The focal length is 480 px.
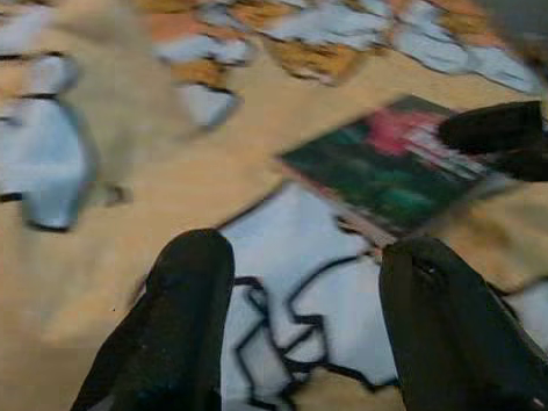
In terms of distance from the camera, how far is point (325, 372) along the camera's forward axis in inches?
12.12

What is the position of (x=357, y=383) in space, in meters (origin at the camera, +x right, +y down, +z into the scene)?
(0.054, 0.117, 0.309)

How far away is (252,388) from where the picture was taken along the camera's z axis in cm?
30.2

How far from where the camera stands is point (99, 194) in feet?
1.159

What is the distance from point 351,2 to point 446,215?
51.0cm

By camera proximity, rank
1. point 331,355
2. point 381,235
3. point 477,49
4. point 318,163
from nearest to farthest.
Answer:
point 331,355, point 381,235, point 318,163, point 477,49

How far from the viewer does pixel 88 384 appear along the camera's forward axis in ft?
0.213

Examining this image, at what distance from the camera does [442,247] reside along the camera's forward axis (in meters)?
0.092

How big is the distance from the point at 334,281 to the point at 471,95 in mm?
323

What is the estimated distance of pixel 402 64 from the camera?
1.963 ft

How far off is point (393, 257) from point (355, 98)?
0.446 meters

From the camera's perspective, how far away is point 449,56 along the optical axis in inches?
24.79

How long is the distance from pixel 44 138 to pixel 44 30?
0.378ft

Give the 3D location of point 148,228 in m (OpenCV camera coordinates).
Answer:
(-0.095, 0.018, 0.359)

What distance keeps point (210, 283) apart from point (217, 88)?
0.453 metres

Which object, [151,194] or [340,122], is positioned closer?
[151,194]

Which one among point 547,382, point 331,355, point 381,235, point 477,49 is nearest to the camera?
point 547,382

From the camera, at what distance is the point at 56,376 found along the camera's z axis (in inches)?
11.41

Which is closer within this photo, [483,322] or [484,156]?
[483,322]

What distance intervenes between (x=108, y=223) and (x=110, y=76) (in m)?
0.127

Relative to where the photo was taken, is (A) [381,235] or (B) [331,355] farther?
(A) [381,235]

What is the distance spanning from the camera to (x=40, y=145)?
0.329 metres

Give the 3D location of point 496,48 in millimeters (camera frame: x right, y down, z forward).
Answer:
(308, -218, 669)
